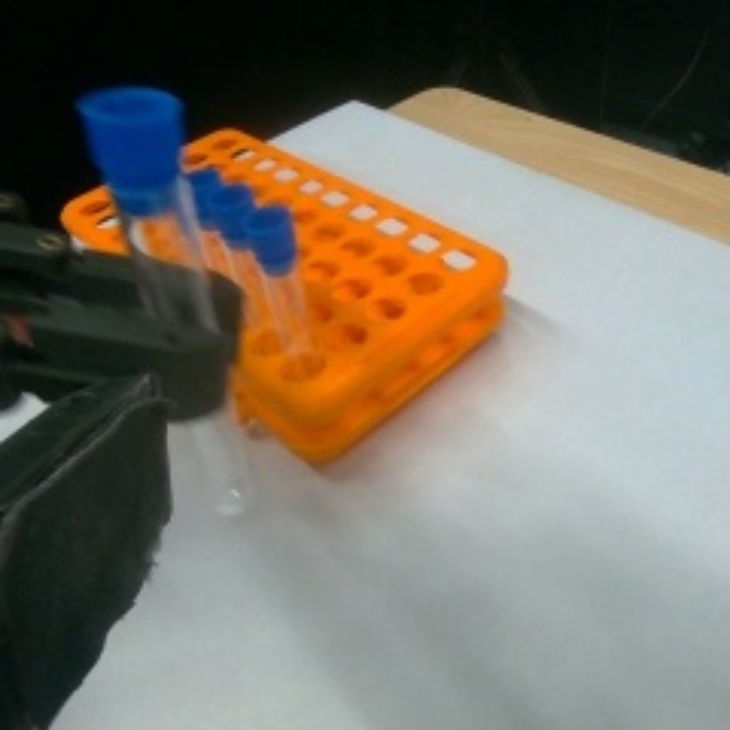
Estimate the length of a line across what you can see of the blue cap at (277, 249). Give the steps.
True span: about 2.3 cm
Edges: (263, 207), (285, 273)
Apparent span = sqrt((285 - 263)^2 + (273 - 207)^2) = 70 px
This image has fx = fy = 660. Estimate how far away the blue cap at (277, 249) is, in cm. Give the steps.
Depth = focal length * true span / apparent span = 660 * 2.3 / 70 = 21.7 cm
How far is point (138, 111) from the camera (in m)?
0.113
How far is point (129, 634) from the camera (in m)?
0.243
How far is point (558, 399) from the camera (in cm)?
29.8
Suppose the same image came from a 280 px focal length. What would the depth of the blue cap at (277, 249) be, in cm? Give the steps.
Depth = focal length * true span / apparent span = 280 * 2.3 / 70 = 9.2 cm
